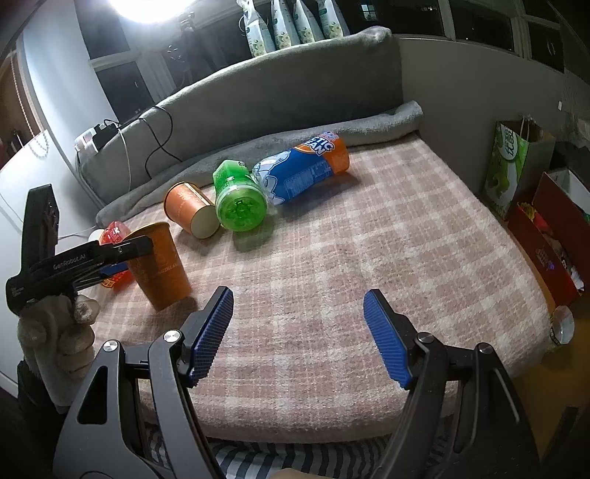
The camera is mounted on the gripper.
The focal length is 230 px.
<question>How wide is the blue-and-orange bottle where the fingers would close on it, in m?</question>
<answer>0.057 m</answer>
